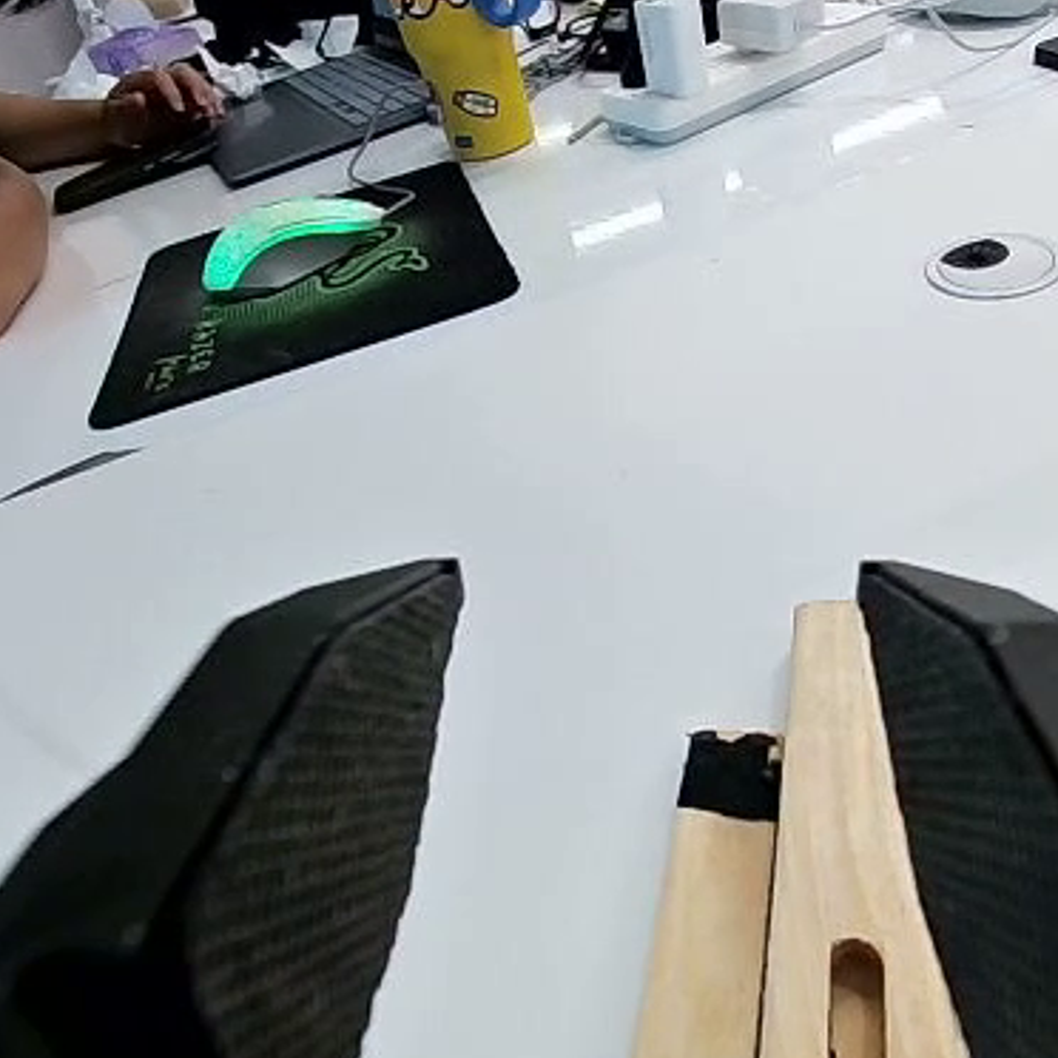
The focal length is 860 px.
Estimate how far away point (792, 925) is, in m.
0.179
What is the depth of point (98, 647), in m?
0.319
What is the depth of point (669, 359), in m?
0.392
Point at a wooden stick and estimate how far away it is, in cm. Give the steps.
Position in the image: (703, 991)
Edges: (659, 936), (764, 946)
Size in pixels = √((764 - 659)² + (946 - 936)²) = 105 px
True size ≈ 2.3 cm
Depth = focal length × true size / size in pixels = 860 × 2.3 / 105 = 18.8 cm
